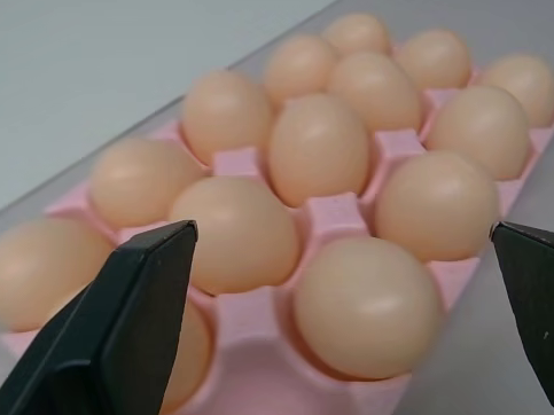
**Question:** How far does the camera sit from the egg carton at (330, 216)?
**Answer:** 14.7 centimeters

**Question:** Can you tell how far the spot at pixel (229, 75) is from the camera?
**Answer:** 18.9 centimeters

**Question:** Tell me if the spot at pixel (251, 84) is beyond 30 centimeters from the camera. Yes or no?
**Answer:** No

